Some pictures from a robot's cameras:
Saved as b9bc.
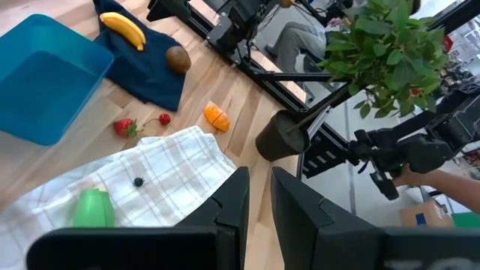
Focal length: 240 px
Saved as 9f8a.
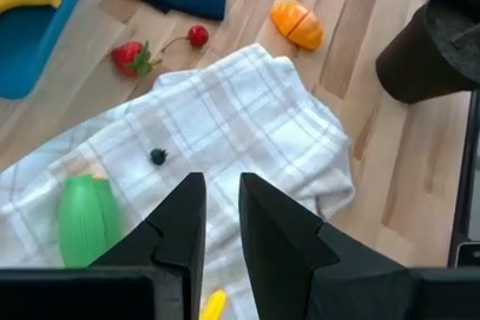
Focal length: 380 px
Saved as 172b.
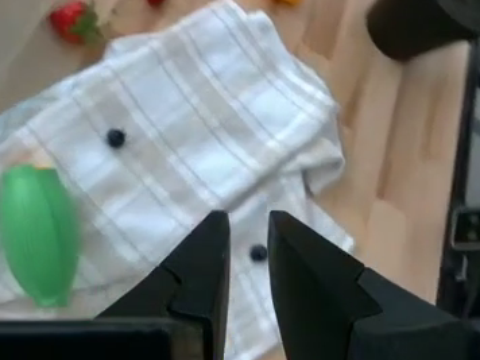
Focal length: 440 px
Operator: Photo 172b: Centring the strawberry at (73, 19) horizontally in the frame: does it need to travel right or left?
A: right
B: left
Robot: A
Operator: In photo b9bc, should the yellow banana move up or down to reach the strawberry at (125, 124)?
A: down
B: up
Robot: A
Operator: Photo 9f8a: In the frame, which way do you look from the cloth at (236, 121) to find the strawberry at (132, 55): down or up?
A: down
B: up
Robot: B
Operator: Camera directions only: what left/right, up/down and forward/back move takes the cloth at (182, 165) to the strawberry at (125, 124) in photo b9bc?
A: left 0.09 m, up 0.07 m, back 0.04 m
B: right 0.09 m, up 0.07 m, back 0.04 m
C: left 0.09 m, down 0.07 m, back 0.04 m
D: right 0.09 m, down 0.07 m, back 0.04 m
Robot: A
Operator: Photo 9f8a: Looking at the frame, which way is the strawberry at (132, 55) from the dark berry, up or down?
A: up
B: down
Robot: A
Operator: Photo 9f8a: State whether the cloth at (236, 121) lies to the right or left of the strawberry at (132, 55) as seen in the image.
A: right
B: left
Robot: A
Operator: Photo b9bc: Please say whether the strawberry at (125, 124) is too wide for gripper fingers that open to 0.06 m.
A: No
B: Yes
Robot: A
